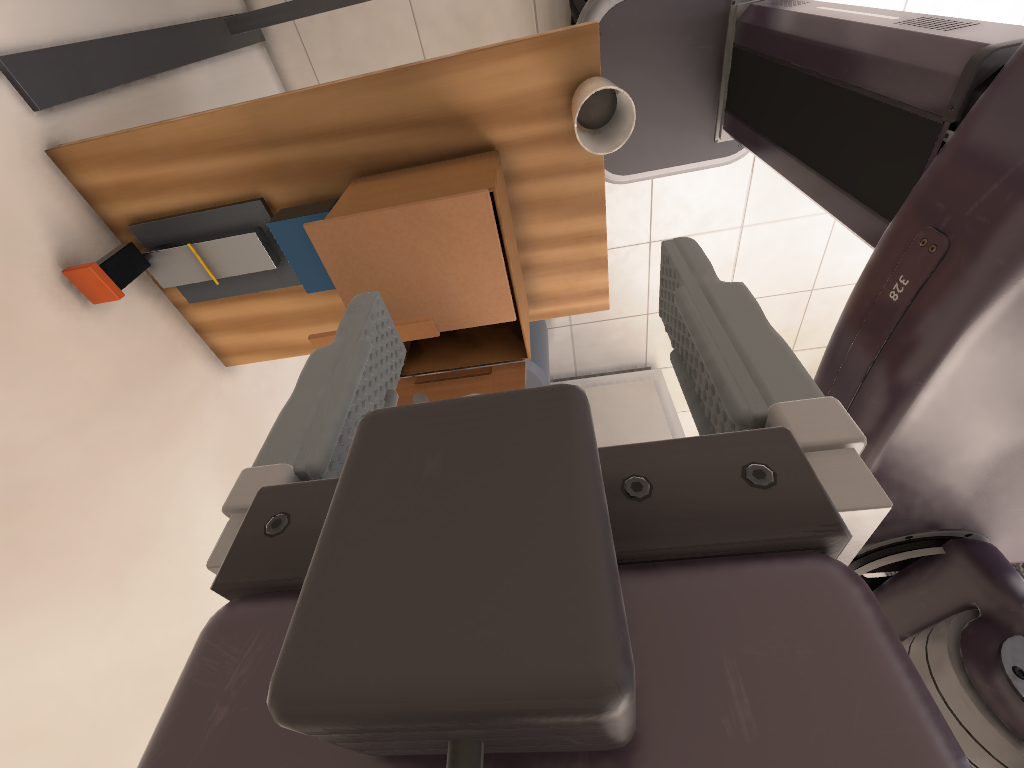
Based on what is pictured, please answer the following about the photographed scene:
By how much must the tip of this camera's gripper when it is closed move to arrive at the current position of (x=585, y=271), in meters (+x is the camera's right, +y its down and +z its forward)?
(0.118, -0.156, 0.569)

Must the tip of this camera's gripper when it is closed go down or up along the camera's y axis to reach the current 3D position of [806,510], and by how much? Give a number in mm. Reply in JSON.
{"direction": "down", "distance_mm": 47}

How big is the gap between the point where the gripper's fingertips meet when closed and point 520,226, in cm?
55.8

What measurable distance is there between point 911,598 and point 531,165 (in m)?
0.628

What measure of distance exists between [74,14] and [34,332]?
1.660 ft

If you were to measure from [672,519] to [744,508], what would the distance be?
0.033 feet

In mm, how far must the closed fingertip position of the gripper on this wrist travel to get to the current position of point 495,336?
571

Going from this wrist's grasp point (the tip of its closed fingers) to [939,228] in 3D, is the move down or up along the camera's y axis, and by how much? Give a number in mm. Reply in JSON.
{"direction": "up", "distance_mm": 50}

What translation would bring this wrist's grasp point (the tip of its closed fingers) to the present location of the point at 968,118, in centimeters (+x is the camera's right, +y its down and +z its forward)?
(22.2, -10.2, 6.2)

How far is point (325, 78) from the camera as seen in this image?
1.192m

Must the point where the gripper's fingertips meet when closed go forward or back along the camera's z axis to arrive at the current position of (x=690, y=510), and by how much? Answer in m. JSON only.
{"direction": "back", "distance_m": 0.092}

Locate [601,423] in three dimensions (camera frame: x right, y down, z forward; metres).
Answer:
(0.340, 0.150, 1.674)

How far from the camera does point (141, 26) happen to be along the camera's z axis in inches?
30.73

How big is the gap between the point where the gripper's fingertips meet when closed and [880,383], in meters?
0.249

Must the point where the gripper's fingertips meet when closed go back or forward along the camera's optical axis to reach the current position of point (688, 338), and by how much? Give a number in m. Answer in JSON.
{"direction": "back", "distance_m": 0.032}

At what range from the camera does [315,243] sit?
1.748 ft

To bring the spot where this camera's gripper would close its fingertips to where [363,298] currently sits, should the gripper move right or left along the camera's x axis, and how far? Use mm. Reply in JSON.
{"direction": "left", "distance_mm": 53}

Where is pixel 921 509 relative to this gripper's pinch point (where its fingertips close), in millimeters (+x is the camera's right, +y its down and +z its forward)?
(309, 125, 181)

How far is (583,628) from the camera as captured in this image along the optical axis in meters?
0.036

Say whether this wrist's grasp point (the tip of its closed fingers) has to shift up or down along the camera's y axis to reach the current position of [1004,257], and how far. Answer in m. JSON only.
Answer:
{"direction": "up", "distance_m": 0.028}
